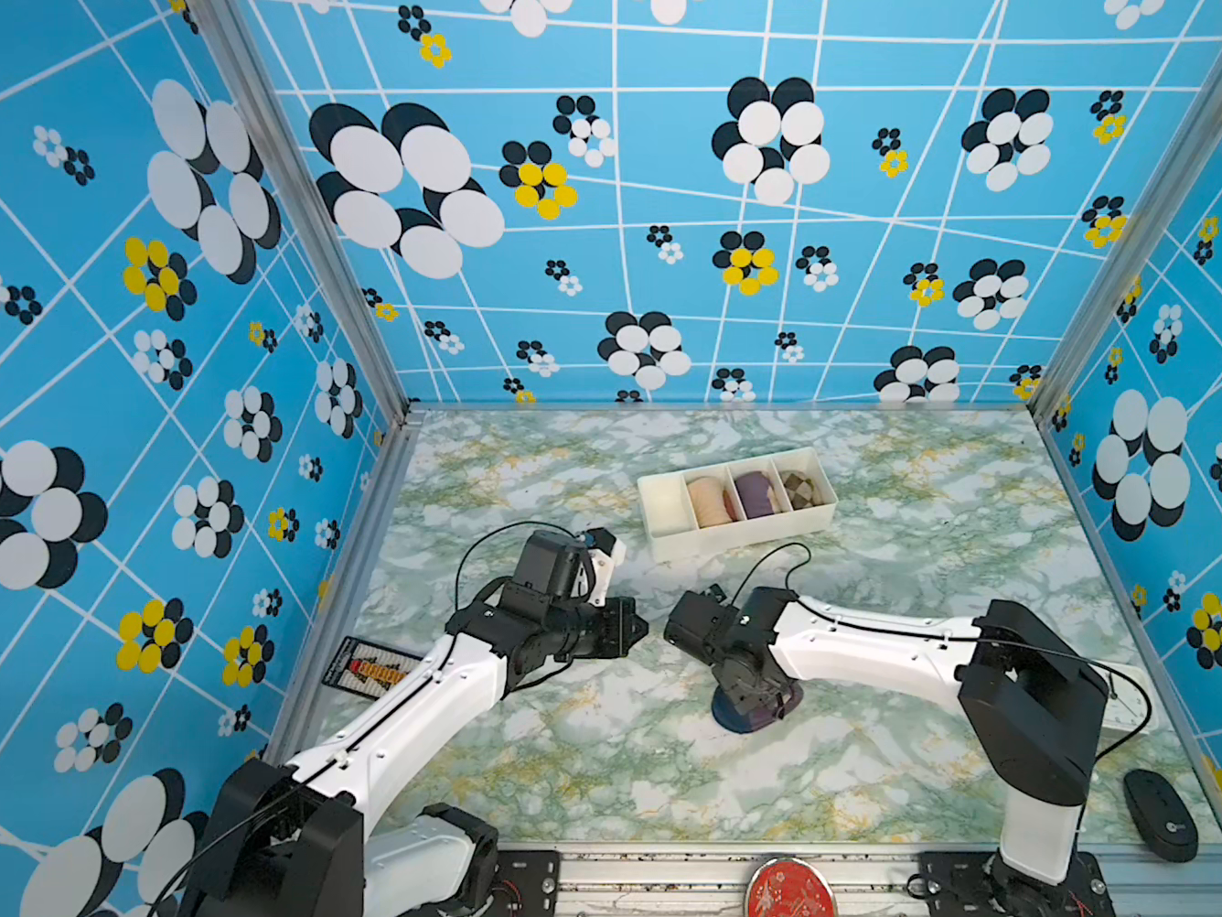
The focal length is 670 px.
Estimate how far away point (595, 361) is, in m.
1.19
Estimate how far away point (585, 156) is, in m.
0.92
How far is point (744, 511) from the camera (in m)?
1.00
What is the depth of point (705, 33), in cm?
81.0
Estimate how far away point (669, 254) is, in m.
1.04
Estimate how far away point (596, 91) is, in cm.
85.9
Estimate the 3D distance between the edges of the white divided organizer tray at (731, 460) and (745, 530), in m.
0.12
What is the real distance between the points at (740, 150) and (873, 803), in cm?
85.4
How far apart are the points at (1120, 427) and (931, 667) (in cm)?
79.2
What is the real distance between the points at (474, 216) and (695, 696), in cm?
74.6
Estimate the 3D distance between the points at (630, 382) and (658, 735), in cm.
62.9
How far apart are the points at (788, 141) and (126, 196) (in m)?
0.76
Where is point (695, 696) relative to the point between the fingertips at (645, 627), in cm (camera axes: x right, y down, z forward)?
6.4, 10.5, 5.3
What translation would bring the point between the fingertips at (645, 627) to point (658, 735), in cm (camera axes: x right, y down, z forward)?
1.5, 14.4, 2.3
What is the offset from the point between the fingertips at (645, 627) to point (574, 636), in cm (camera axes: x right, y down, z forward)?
-6.8, -2.1, -12.8
